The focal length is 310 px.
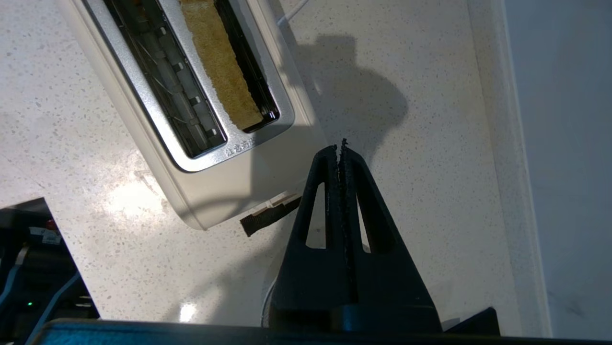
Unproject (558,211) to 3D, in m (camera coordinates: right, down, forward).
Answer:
(0.366, 0.056, 0.445)

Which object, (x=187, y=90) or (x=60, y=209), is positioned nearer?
(x=187, y=90)

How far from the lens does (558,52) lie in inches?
15.24

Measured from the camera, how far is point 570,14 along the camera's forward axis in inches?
14.36

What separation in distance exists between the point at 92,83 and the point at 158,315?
279 millimetres

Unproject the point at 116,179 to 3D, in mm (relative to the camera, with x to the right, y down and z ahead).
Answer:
(-213, 8, 352)

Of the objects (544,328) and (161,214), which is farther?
(544,328)

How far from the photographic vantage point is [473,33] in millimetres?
466

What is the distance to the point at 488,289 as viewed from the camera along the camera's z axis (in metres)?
0.524

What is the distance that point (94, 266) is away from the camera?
35.6 cm

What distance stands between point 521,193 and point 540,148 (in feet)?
0.260

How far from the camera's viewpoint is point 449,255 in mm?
495

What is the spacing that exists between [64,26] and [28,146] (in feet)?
0.424

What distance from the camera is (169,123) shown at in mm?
212

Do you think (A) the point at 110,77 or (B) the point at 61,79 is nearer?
(A) the point at 110,77

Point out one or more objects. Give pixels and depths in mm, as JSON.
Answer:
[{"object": "bread", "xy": [220, 62], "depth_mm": 216}, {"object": "toaster", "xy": [191, 120], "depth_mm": 218}]

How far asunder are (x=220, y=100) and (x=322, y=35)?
23.8 centimetres

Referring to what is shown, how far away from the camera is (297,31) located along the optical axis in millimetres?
394
